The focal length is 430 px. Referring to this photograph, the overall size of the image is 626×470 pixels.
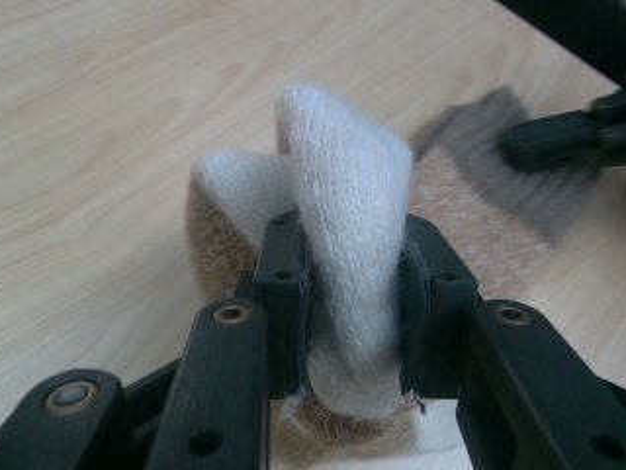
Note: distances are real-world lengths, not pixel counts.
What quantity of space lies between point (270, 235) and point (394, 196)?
0.028 metres

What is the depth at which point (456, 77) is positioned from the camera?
1.000ft

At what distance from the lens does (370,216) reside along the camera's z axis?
89 mm

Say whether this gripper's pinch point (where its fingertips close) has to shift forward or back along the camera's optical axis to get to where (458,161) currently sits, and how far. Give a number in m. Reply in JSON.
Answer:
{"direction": "forward", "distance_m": 0.128}

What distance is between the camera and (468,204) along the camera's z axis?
233 millimetres

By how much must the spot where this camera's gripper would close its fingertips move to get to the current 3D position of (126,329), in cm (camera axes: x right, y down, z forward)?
(-9.3, 3.6, 7.8)

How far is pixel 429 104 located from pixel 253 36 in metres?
0.130

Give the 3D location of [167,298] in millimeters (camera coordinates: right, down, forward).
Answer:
(-69, 30, 201)

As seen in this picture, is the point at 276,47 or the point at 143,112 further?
the point at 276,47

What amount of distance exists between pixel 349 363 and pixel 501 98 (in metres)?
0.246

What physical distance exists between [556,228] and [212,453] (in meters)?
0.254

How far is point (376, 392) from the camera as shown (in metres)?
0.089

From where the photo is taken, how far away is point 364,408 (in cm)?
9.2

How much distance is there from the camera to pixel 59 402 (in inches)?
2.17

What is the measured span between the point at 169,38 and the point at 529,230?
255mm

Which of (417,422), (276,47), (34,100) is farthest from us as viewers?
(276,47)

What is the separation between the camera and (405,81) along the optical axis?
0.295m

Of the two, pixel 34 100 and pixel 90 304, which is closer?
pixel 90 304

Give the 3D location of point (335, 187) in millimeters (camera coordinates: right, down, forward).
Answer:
(5, -10, 90)

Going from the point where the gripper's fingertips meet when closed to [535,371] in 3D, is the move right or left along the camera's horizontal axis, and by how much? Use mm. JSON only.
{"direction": "right", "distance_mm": 22}

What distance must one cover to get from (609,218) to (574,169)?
3.9 cm

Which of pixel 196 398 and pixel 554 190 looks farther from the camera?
pixel 554 190

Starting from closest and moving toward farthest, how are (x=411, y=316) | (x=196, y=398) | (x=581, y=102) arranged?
1. (x=196, y=398)
2. (x=411, y=316)
3. (x=581, y=102)

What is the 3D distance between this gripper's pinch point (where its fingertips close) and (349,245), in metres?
0.027

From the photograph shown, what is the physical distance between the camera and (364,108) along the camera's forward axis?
0.277 m

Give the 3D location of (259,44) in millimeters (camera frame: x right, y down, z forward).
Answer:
(-37, -131, 289)

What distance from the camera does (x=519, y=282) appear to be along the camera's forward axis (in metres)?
0.226
